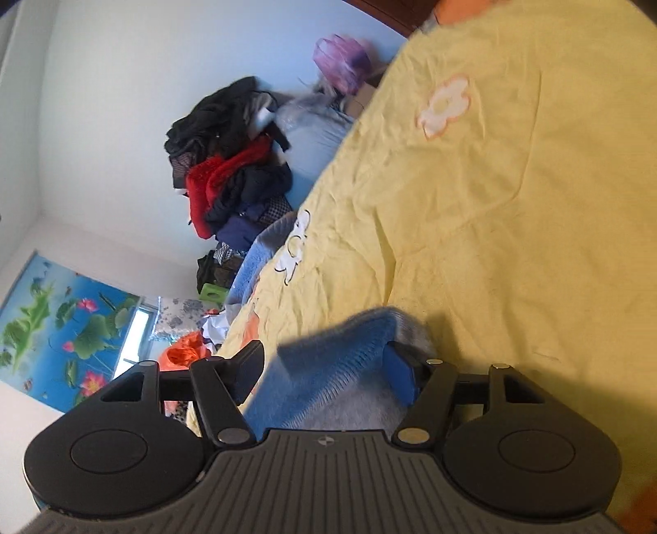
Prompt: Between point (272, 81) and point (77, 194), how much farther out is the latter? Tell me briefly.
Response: Roughly 0.38 m farther from the camera.

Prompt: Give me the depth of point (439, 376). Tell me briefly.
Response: Maybe 0.08 m.

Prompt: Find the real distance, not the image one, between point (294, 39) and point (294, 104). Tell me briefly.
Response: Around 0.56 m, point to point.

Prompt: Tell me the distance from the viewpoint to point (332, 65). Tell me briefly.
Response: Roughly 1.40 m.

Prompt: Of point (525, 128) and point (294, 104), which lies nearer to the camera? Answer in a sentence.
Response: Point (525, 128) is nearer.

